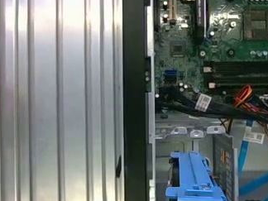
> Which has the lower depth value, pixel (228, 112) or pixel (22, 142)?
A: pixel (228, 112)
B: pixel (22, 142)
A
> How much distance separates the camera from pixel (210, 31)?
A: 0.26 m
B: 0.16 m
C: 0.09 m
D: 0.43 m
D
> From where this photo was taken, how far away is pixel (9, 142)?
A: 0.22 m
B: 0.48 m
B
> How far is pixel (22, 191) beyond pixel (202, 16) as seen from the camera?
A: 0.06 m
B: 0.20 m
C: 0.11 m
D: 0.03 m
C
